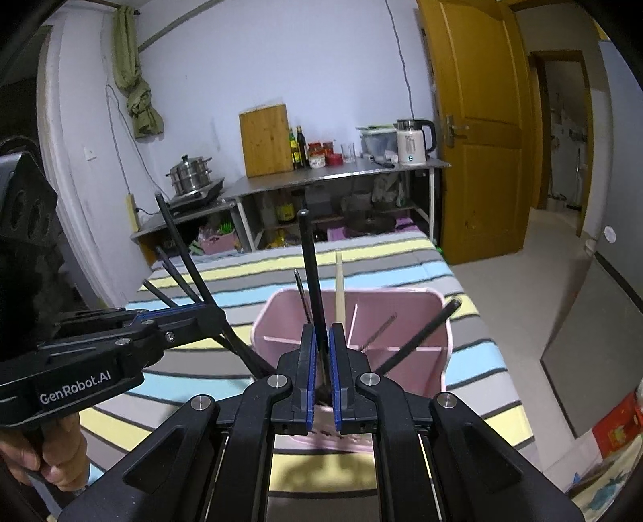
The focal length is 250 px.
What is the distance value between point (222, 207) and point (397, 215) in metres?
1.007

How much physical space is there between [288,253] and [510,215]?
64.85 inches

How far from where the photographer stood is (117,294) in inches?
41.98

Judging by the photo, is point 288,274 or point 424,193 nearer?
point 288,274

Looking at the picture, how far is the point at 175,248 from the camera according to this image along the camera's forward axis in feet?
4.487

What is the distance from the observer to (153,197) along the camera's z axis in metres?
1.397

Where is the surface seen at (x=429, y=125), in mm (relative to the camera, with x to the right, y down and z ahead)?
(539, -706, 981)

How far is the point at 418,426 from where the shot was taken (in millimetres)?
63

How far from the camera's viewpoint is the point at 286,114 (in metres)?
1.280

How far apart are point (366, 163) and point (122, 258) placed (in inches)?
60.08

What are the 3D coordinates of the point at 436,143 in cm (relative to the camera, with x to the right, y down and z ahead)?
(61.2, -66.1, 106.9)

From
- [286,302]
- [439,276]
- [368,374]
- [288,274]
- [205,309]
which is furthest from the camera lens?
[288,274]

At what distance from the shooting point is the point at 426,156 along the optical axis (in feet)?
3.542

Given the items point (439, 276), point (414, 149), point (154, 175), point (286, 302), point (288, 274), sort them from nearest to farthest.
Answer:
point (286, 302)
point (439, 276)
point (288, 274)
point (414, 149)
point (154, 175)

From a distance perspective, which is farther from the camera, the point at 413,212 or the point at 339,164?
the point at 413,212

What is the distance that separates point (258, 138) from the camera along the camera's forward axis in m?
1.358

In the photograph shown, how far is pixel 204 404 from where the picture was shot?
0.063m

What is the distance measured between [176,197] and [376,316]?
1409 mm

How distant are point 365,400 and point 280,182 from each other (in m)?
1.246

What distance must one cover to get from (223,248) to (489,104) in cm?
176.8

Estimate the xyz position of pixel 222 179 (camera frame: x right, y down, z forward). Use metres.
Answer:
(-0.612, -0.569, 1.405)

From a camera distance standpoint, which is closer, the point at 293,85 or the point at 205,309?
the point at 205,309

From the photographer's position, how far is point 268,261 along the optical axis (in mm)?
559
